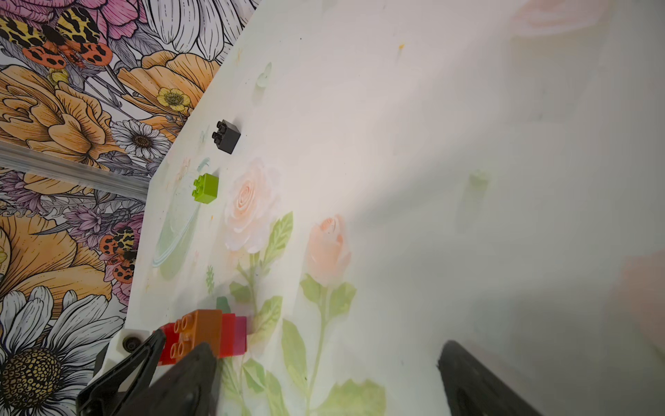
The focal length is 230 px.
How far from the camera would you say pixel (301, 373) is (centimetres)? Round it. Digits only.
17
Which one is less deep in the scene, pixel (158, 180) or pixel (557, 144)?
pixel (557, 144)
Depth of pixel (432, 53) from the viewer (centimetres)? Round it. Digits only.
15
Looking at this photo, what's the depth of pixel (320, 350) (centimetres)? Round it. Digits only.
16
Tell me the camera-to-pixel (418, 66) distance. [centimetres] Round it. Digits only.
15
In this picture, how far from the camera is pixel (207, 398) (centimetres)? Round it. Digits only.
9
